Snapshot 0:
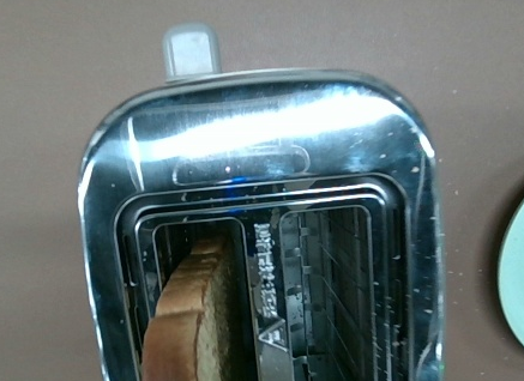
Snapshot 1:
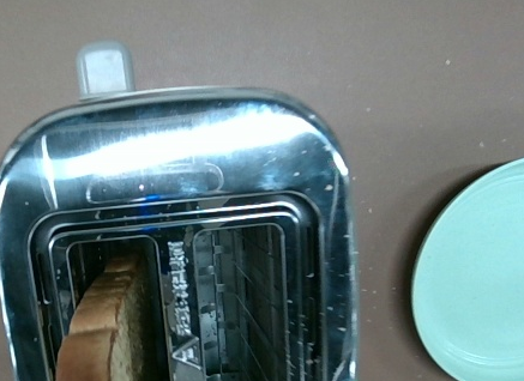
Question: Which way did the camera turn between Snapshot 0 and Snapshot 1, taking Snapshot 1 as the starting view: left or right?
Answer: left

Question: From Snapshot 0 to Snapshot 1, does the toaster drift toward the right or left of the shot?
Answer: left

